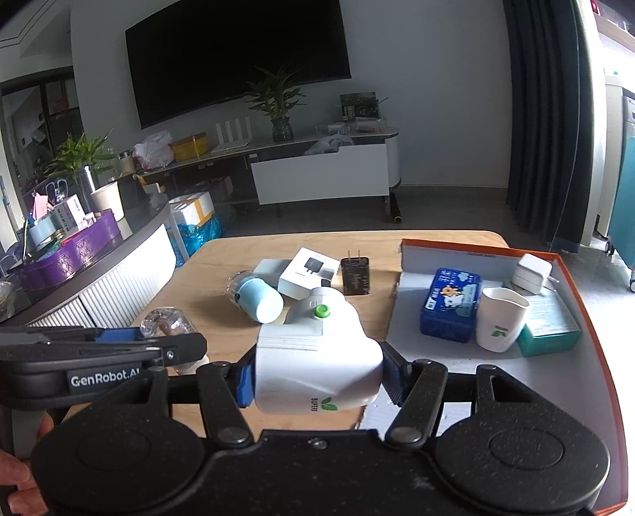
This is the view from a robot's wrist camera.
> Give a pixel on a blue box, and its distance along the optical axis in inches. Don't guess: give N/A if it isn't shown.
(450,303), 11.3 inches
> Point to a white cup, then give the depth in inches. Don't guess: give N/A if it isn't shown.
(500,319), 9.3 inches
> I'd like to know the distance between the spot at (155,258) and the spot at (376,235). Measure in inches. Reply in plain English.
Roughly 23.2 inches.
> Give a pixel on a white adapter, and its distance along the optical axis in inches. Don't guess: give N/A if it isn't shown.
(532,271), 10.5 inches
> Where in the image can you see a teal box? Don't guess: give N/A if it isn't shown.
(550,326)
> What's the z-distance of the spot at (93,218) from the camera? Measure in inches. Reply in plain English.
Maybe 22.1 inches.
